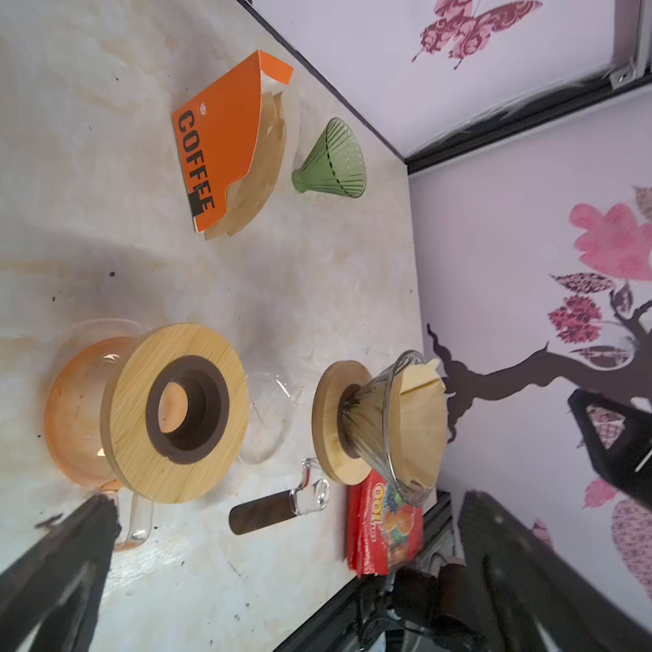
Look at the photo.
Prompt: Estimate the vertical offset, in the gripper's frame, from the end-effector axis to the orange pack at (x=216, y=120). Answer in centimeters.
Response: 8.3 centimeters up

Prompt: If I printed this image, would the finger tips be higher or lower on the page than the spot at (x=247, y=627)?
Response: higher

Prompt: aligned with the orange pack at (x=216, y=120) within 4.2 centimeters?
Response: no

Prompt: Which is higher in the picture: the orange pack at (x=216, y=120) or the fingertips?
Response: the orange pack at (x=216, y=120)

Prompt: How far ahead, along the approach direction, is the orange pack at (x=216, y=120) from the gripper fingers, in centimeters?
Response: 30.1 centimeters

